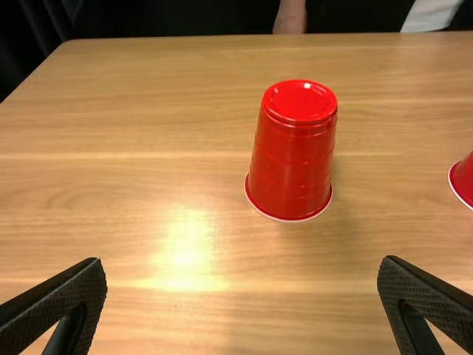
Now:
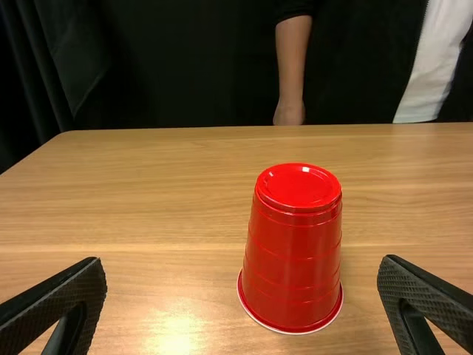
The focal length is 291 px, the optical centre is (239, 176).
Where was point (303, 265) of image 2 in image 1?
[300, 169]
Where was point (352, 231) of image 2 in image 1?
[346, 142]
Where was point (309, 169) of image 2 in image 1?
[310, 85]
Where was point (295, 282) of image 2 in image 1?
[292, 182]
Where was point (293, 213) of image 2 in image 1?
[293, 125]
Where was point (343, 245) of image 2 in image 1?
[336, 153]
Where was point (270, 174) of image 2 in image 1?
[275, 90]
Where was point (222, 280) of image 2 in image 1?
[231, 181]
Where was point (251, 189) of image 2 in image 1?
[257, 102]
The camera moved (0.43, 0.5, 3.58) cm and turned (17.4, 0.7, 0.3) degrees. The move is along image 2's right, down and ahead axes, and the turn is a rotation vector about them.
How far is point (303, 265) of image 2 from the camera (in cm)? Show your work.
In image 1: (300, 169)
Lens distortion: small
Without the rotation = (300, 169) rotated by (-17.4, -0.7, -0.3) degrees = (299, 259)
Shift in y = 259 - 265 = -6 px, too small to triangulate
Estimated depth ≈ 20.2 cm
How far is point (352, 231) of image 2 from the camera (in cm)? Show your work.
In image 1: (346, 142)
Lens distortion: small
Without the rotation = (346, 142) rotated by (-17.4, -0.7, -0.3) degrees = (343, 231)
Shift in x = 343 - 352 = -9 px, too small to triangulate
Estimated depth ≈ 32.4 cm
